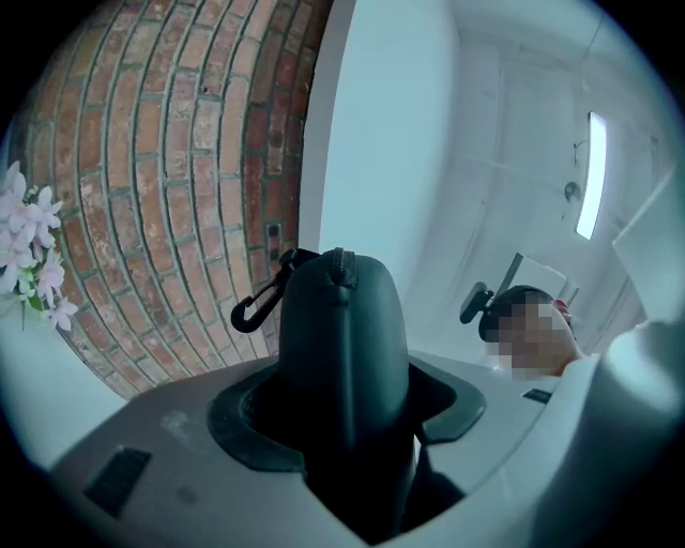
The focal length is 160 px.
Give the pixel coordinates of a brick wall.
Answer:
(161, 161)

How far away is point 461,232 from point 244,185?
1.934m

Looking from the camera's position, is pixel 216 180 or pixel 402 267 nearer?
pixel 216 180

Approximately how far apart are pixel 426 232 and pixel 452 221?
328 mm

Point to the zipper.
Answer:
(340, 265)

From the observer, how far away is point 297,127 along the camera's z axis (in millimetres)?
345

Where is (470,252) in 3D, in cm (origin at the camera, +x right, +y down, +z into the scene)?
(136.9, -23.5, 152.7)

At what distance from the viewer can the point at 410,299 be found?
2.152 meters

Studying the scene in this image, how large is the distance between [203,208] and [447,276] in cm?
214.3

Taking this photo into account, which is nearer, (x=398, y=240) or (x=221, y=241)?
(x=221, y=241)

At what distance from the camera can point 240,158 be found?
28.5cm

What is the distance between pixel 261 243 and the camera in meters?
0.424

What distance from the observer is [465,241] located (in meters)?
1.528

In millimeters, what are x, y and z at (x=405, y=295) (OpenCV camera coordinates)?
(766, 295, 2028)

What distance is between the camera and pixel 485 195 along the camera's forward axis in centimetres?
124.2

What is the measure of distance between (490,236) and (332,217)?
1.830 m

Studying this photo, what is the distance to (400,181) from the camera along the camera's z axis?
25.66 inches

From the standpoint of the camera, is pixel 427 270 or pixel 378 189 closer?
pixel 378 189

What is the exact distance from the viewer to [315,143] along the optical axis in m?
0.325

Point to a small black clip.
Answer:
(254, 306)
